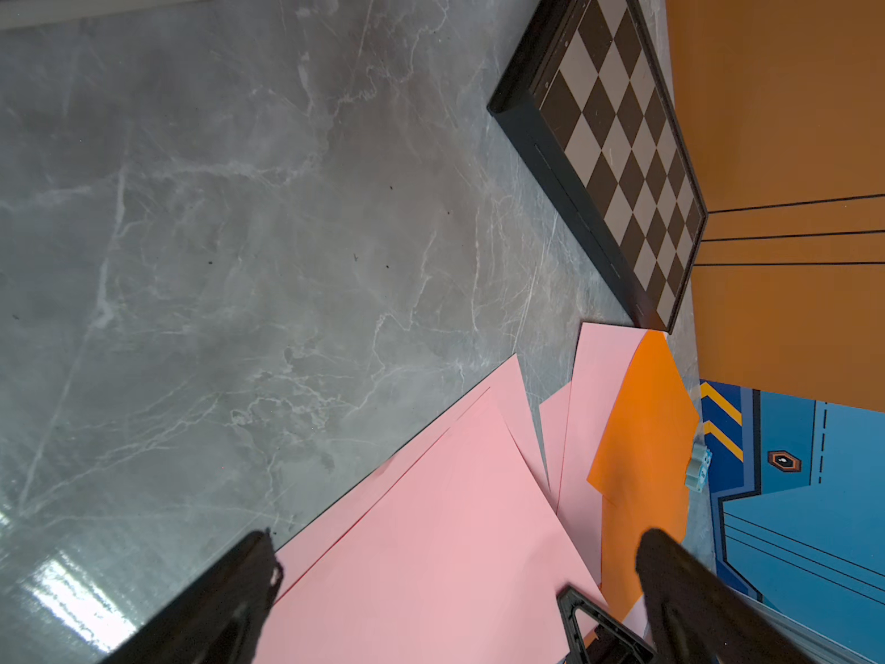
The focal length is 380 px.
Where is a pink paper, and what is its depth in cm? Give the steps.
Location: (608, 344)
Opposite edges: (574, 544), (613, 326)
Size in the image = sqrt((613 - 574)**2 + (544 - 326)**2) = 221 px
True size ~ 22.7 cm
Distance from the camera = focal length * true size / size in the image = 380 * 22.7 / 221 = 39.0 cm
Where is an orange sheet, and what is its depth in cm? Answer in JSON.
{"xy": [642, 455], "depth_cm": 51.2}
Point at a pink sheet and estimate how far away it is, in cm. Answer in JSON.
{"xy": [317, 538], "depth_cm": 22.3}
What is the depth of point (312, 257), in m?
0.20
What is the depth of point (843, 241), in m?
0.44
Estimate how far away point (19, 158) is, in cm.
13.5
